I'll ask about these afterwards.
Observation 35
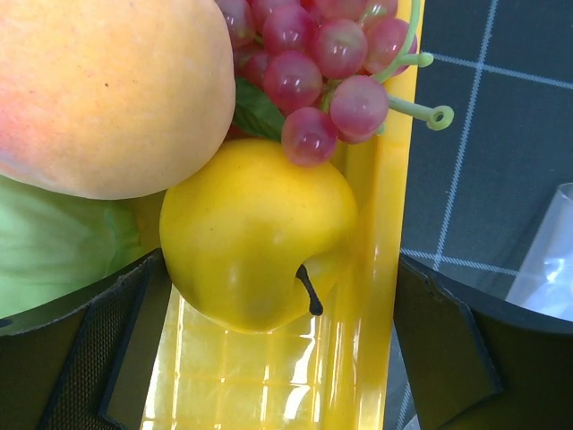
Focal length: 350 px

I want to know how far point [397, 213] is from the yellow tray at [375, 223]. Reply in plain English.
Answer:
About 0.009 metres.
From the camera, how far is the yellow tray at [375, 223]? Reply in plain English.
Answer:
Its depth is about 0.130 metres.
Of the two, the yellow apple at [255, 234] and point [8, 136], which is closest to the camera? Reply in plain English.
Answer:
That would be point [8, 136].
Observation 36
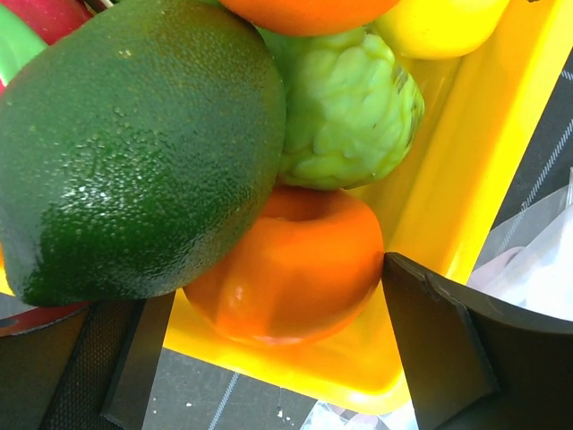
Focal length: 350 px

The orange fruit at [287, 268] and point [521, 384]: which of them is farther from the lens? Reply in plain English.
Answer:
The orange fruit at [287, 268] is further away.
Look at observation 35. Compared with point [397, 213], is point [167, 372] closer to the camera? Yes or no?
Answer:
no
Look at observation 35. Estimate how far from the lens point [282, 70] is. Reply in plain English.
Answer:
It's 0.111 metres away.
